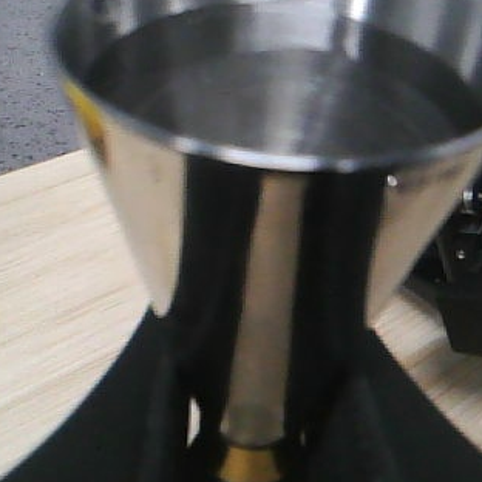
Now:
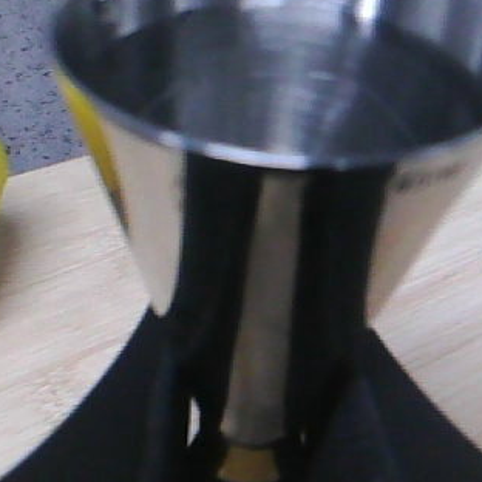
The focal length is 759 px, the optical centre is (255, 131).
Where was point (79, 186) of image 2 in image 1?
out of view
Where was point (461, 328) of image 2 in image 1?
hidden
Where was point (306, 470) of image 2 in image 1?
on the gripper
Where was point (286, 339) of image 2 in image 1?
on the gripper
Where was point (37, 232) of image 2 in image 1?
out of view
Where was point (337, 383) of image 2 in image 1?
on the gripper
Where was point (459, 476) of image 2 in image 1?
on the gripper
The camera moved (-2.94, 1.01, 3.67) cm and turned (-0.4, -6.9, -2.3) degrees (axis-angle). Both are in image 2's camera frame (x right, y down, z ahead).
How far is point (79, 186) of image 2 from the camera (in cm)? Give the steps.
Same point in image 1: out of view, so can't triangulate
Estimated depth ≈ 23.8 cm
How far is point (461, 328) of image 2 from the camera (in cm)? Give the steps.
Same point in image 1: hidden, so can't triangulate
Estimated depth ≈ 19.4 cm
